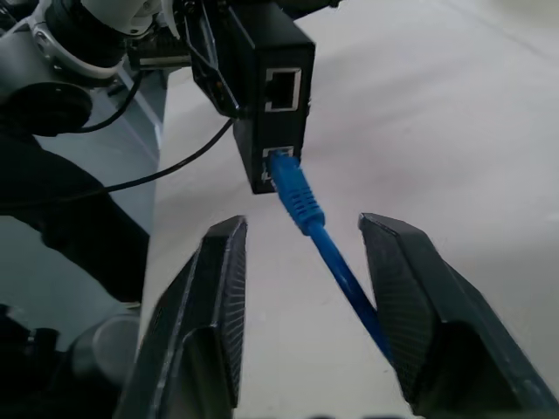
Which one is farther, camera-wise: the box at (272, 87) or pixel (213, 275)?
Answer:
the box at (272, 87)
